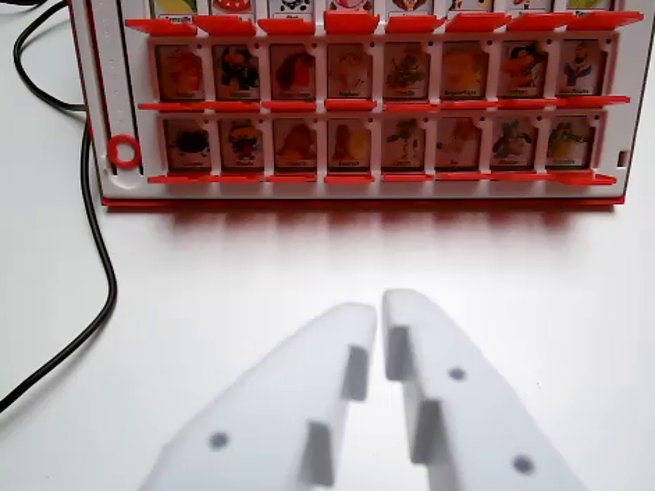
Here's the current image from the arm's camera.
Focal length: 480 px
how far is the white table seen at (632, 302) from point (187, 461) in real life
26.9 centimeters

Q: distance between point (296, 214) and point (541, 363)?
15.7 centimeters

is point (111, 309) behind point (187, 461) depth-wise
Yes

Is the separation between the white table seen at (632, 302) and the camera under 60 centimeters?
Yes

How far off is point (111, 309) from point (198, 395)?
7.0 centimeters

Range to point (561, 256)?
27.4 centimeters

